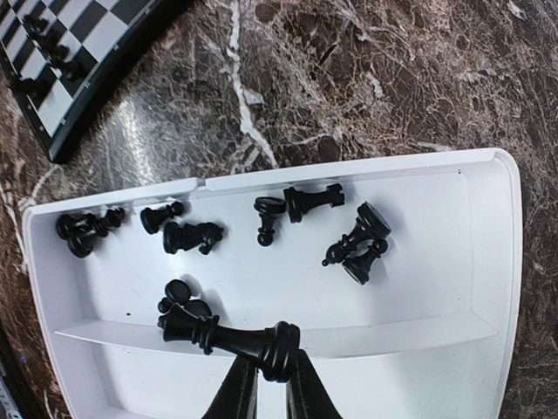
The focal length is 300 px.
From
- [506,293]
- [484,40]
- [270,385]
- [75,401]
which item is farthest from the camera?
[75,401]

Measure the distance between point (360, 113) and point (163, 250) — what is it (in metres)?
0.14

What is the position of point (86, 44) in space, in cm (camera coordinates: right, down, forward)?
(-13.3, -11.9, 16.5)

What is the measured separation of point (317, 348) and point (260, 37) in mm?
172

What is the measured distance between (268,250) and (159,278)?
70mm

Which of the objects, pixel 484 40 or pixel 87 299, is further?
pixel 87 299

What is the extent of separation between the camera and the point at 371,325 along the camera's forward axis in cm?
14.5

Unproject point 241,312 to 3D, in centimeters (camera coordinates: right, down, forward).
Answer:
(-1.6, 5.7, 15.9)

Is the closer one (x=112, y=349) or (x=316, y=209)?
(x=316, y=209)

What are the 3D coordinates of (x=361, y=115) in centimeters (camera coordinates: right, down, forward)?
(4.8, -5.0, 14.9)

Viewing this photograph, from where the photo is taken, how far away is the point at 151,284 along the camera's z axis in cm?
17.0

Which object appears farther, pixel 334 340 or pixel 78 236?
pixel 78 236

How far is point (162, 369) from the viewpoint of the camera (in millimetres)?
171

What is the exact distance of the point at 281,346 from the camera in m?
0.08

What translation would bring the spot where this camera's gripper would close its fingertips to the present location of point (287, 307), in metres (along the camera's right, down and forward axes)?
(0.008, 0.000, 0.060)

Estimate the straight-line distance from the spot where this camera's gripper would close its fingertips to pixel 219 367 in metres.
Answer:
0.09

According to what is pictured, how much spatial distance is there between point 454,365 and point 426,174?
0.11 metres

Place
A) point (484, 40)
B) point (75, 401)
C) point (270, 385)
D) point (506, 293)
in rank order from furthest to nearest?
point (75, 401)
point (484, 40)
point (506, 293)
point (270, 385)

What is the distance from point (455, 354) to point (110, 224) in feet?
0.72

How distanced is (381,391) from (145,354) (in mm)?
152

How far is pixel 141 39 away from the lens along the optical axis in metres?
0.16

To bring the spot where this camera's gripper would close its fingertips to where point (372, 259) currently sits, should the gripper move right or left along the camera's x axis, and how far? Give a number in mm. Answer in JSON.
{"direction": "right", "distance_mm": 49}

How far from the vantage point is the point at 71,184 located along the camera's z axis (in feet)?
0.61

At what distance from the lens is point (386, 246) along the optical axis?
0.14m

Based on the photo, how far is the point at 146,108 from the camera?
173 mm

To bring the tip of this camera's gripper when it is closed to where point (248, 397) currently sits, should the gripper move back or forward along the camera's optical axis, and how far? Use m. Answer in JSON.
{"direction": "back", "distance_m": 0.028}

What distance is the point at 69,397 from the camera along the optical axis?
0.489ft
